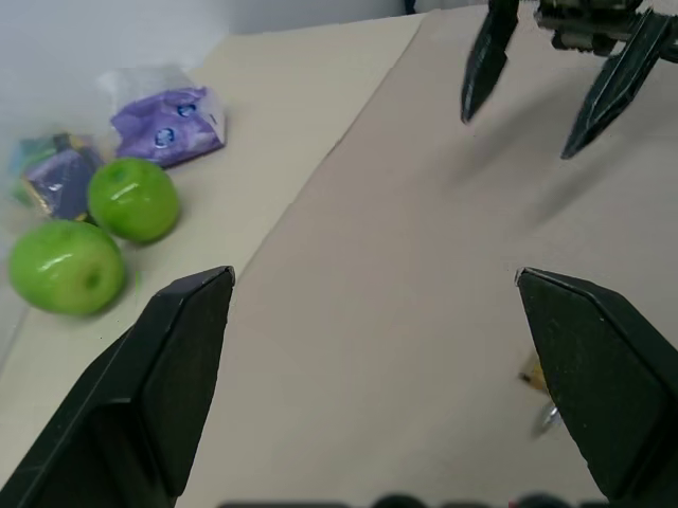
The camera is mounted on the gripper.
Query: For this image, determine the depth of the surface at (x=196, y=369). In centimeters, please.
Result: 7.6 centimeters
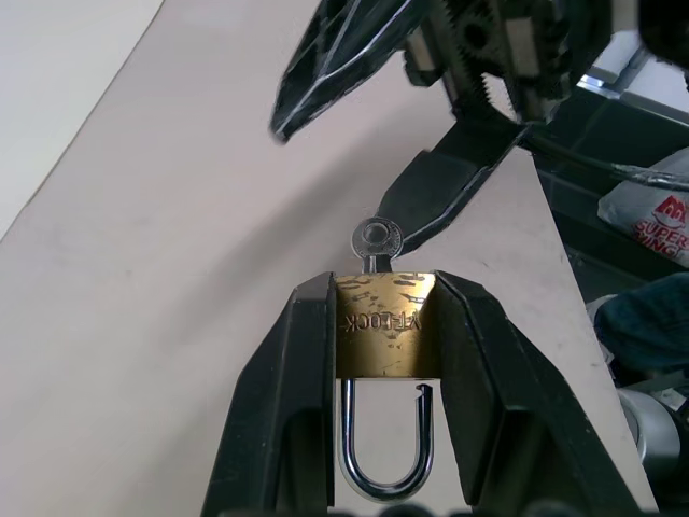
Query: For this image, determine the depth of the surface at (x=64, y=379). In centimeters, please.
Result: 20.8 centimeters
